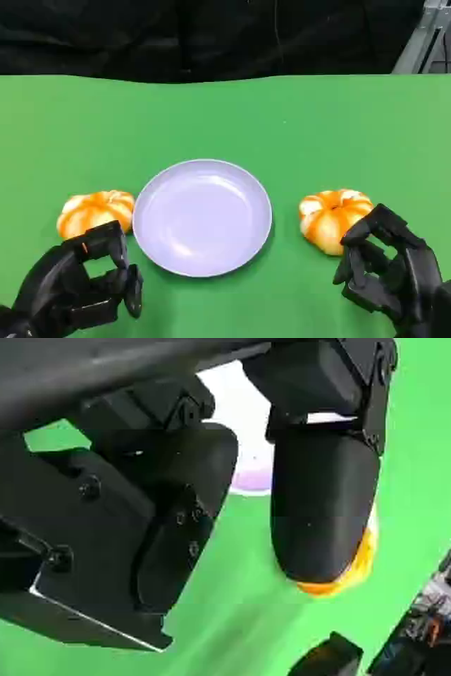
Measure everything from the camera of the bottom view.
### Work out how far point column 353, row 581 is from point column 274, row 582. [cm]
6.3

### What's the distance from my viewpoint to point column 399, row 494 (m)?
0.535

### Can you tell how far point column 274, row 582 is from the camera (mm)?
425

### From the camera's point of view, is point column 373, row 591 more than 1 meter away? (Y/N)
N

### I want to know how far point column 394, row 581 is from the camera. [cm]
62.8

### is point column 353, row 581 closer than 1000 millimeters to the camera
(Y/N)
Y

